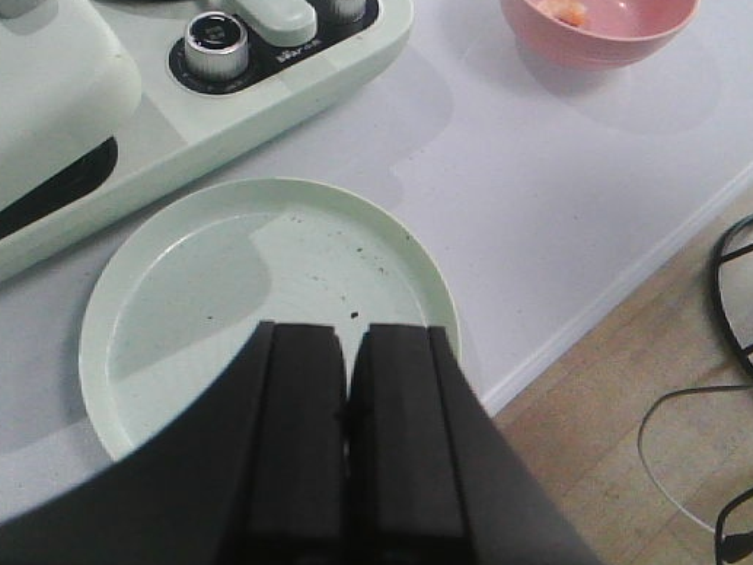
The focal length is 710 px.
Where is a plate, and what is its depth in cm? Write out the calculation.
Location: (239, 254)
Edge pixels: (80, 348), (418, 244)
Size in pixels = sqrt((418 - 80)**2 + (348 - 244)**2) = 354 px
Actual size ~ 18.0 cm
Depth = focal length * actual size / size in pixels = 710 * 18.0 / 354 = 36.1 cm
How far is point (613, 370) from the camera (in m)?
1.24
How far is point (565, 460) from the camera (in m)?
1.15
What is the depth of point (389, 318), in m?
0.38
